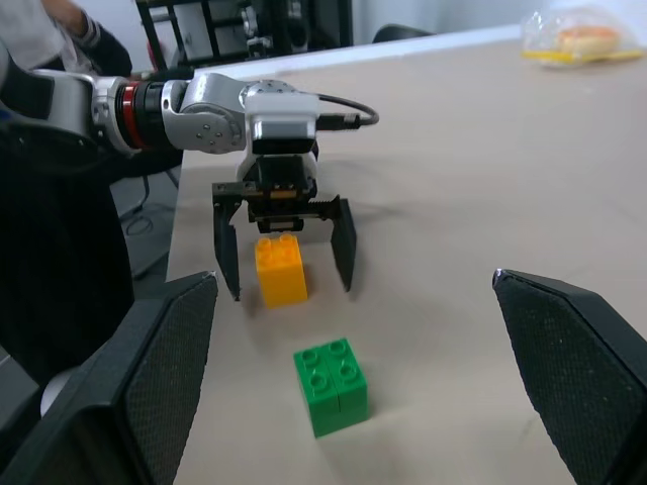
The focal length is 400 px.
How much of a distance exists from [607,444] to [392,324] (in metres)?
0.196

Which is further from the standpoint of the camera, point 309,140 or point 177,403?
point 309,140

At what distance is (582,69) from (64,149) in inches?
28.06

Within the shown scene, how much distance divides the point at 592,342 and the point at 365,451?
0.526ft

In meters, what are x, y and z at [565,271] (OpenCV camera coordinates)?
(0.174, 0.021, 0.280)

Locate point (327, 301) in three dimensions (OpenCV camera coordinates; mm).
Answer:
(6, 42, 282)

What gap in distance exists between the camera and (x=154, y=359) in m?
0.065

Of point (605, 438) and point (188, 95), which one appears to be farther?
point (188, 95)

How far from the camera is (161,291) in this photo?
0.259 feet

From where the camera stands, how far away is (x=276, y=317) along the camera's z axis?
274mm

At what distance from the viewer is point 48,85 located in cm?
30.7

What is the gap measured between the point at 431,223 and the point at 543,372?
10.44 inches

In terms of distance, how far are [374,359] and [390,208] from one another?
0.161m

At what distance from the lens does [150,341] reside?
0.065 m

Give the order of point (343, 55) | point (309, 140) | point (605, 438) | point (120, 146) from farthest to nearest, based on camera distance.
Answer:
point (343, 55), point (120, 146), point (309, 140), point (605, 438)

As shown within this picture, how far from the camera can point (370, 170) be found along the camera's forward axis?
0.419m

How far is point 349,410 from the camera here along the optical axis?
200 mm

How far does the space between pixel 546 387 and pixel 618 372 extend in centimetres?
2.1

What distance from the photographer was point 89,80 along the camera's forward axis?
1.078ft

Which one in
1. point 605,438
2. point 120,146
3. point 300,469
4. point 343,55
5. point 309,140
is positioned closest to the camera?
point 605,438

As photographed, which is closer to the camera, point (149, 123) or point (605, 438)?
point (605, 438)

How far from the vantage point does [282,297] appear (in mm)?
278

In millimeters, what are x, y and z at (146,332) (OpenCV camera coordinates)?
(-29, 15, 67)
